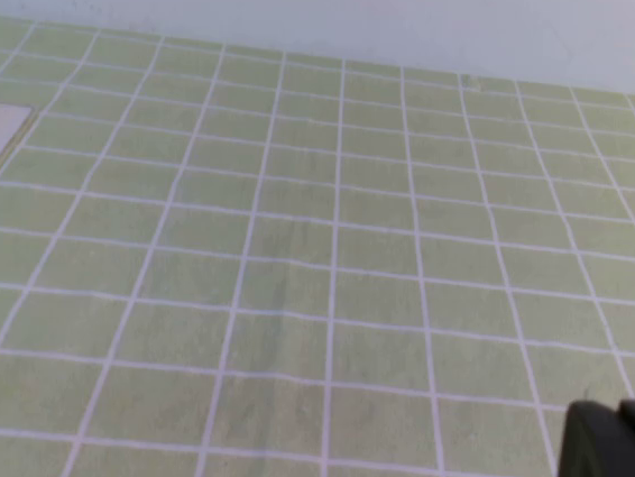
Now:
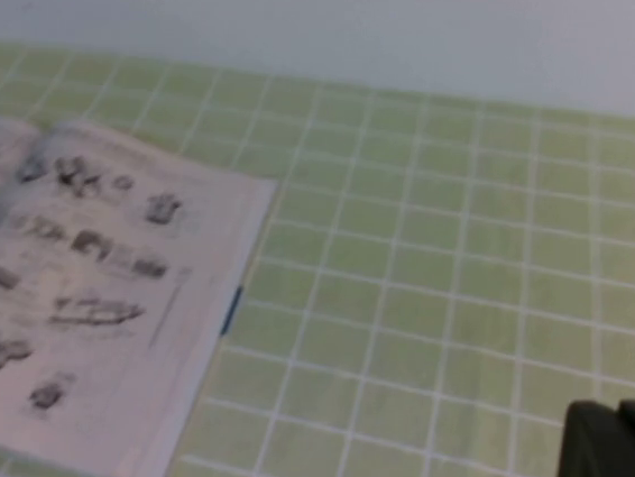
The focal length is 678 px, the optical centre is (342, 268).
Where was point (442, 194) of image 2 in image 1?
[243, 126]
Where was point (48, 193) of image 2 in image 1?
out of view
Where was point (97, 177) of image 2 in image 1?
out of view
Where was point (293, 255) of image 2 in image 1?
[46, 177]
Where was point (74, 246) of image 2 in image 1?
out of view
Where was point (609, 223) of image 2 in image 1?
[428, 152]
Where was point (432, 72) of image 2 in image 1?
[228, 20]
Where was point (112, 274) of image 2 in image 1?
out of view
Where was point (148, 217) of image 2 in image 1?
out of view
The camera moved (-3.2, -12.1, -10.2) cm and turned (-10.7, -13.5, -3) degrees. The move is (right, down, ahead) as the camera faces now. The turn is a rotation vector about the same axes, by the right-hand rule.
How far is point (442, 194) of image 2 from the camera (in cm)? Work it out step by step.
Match in image 1: (243, 126)
Lens distortion: small
Without the rotation = (243, 126) rotated by (10.7, 13.5, 3) degrees = (414, -14)
Parallax in y = -14 - 194 = -208 px
Pixels from centre = -14 - 268 = -282 px
Depth = (focal length × move down - pixels from centre × move ahead) / parallax = (678 × (-12.1) - (-282) × (-10.2)) / (-208) = (-8203.8 - 2876.4) / (-208) = -11080.2 / (-208) = 53.3 cm
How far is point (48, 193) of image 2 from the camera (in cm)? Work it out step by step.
Match in image 1: out of view, so can't triangulate
Depth ≈ 50.0 cm
